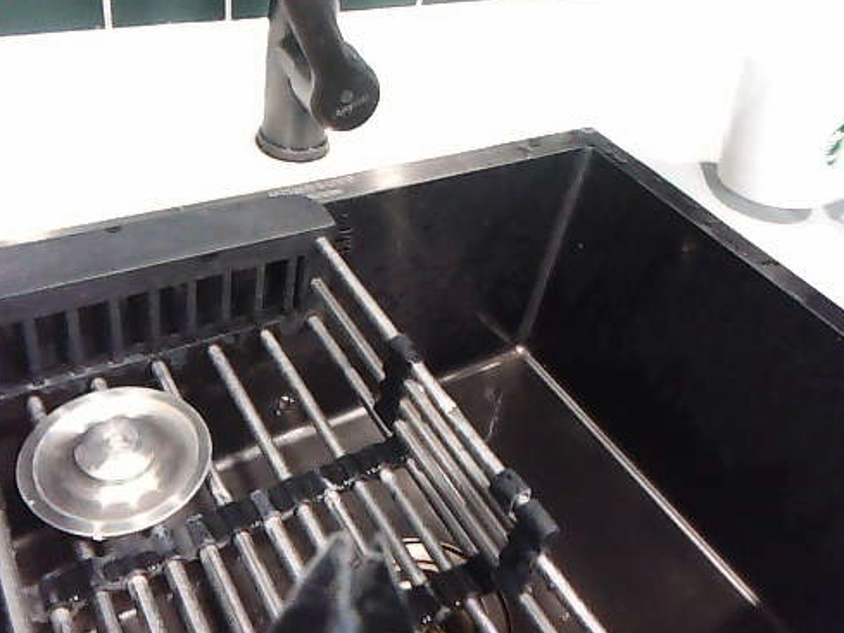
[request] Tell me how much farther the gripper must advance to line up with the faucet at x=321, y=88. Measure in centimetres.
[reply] 34.9
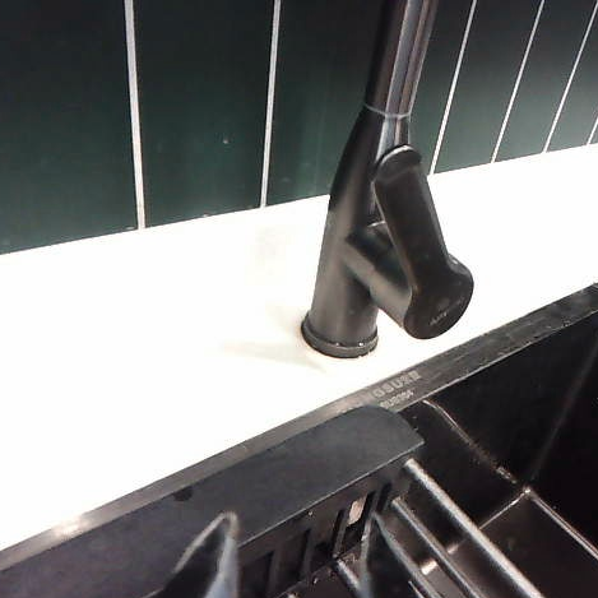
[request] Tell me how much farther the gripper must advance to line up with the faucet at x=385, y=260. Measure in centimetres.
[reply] 19.2
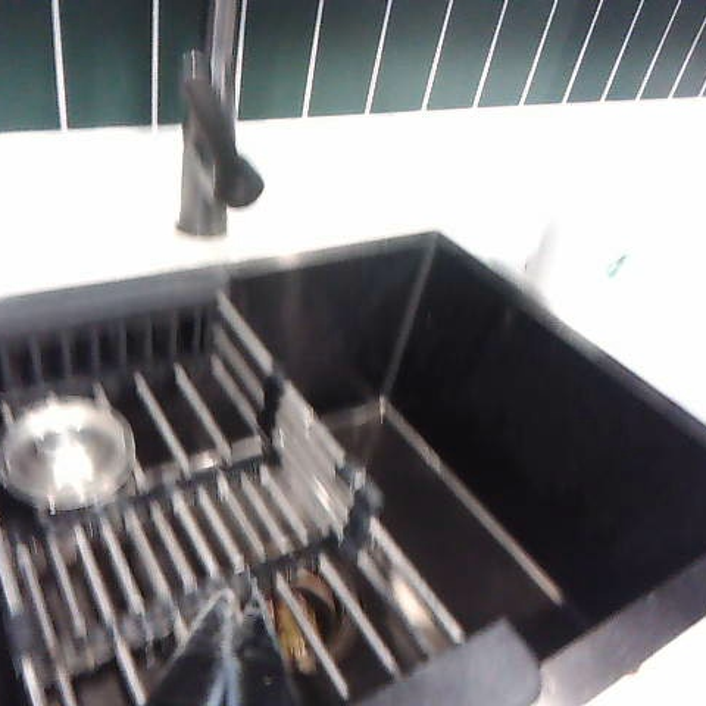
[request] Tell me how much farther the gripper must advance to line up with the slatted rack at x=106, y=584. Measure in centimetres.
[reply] 21.0
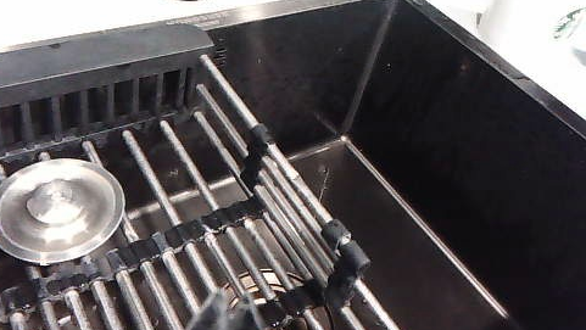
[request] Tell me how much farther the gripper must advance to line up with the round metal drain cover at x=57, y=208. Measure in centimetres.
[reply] 21.8
